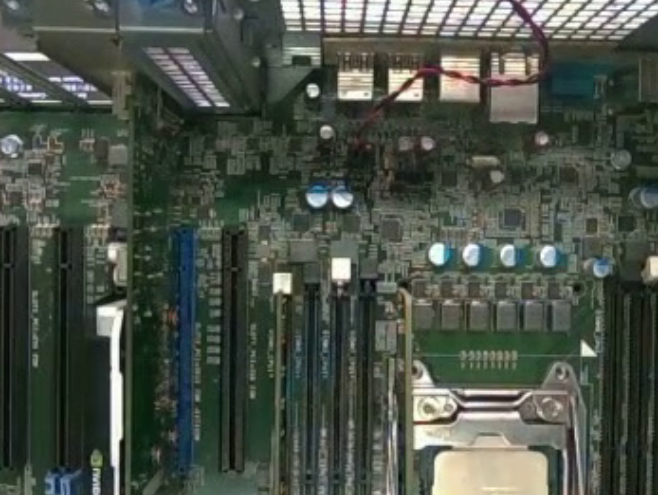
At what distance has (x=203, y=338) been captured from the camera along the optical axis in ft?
0.933

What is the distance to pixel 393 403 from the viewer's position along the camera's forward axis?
27.9 cm

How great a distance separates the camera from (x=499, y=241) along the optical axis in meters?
0.283

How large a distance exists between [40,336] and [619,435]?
0.221 m

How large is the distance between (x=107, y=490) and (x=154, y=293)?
60 mm

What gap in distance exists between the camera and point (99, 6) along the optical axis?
0.173 meters

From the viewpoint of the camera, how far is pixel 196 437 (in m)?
0.284

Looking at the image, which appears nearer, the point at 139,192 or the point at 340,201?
the point at 139,192

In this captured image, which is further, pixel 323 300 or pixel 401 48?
pixel 323 300

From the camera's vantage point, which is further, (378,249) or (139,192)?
(378,249)

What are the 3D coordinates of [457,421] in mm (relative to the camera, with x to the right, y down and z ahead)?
(48, 65, 278)

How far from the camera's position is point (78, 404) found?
0.281 meters

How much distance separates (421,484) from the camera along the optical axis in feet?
0.912

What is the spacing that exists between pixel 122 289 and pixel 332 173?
0.090 meters

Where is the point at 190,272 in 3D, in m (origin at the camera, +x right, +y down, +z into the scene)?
(-0.051, 0.009, 0.279)

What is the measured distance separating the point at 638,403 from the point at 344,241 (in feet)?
0.421

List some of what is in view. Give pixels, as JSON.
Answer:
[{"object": "ram", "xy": [408, 355]}]

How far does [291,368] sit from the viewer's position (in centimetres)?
28.2
